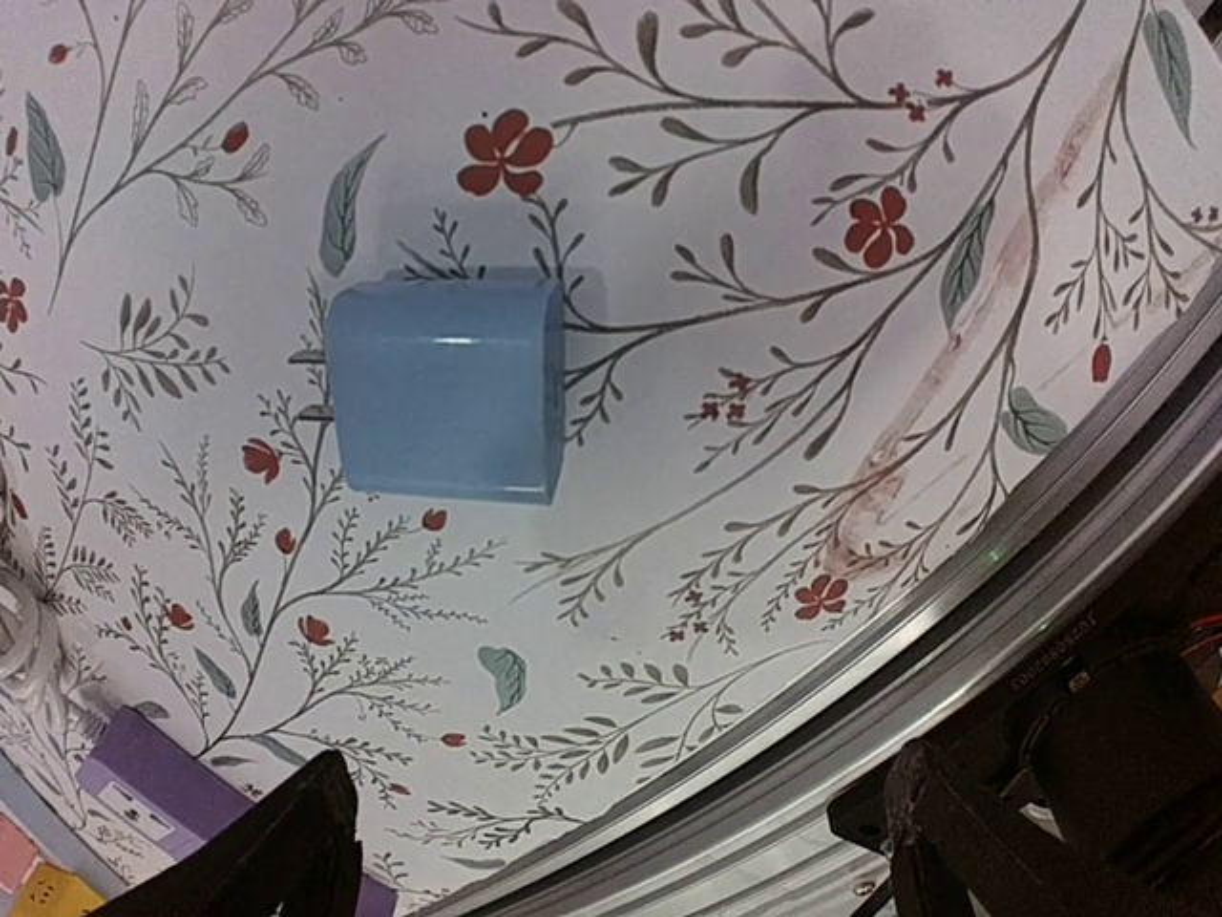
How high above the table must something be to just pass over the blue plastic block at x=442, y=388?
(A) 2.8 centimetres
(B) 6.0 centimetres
(A) 2.8 centimetres
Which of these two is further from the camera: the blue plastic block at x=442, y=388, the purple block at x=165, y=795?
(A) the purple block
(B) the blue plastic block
(A) the purple block
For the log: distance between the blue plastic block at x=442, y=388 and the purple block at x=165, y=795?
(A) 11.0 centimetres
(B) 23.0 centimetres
(B) 23.0 centimetres
